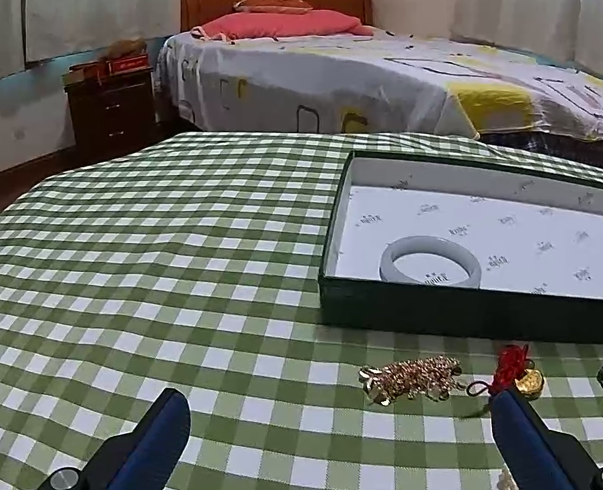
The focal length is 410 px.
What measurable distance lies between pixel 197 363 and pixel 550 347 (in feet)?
0.677

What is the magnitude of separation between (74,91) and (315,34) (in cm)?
128.5

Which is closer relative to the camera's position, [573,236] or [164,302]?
[164,302]

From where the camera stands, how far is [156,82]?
221.6cm

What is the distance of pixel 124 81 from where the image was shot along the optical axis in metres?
1.868

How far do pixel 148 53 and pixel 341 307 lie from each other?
2.401m

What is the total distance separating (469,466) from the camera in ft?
0.498

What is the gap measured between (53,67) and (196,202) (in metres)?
2.241

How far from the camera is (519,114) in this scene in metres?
0.661

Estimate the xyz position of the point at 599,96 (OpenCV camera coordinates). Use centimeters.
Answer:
(97.2, -53.1, 105.2)

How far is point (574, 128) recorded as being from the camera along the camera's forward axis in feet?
2.580

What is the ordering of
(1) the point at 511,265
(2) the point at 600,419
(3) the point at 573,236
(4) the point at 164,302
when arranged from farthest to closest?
1. (3) the point at 573,236
2. (1) the point at 511,265
3. (4) the point at 164,302
4. (2) the point at 600,419

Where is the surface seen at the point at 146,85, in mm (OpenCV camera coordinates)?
(-818, -839, 1934)

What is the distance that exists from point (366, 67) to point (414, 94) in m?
0.147

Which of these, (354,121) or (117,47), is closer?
(354,121)

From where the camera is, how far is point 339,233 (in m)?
0.304

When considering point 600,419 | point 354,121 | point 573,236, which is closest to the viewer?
point 600,419

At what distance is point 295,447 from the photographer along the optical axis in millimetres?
168

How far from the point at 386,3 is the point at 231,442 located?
306.2cm

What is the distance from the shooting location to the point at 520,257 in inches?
11.45

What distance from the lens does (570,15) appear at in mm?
1412

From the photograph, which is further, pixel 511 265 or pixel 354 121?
pixel 354 121

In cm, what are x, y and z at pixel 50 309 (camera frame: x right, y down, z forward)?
(-18.2, 4.1, 25.5)
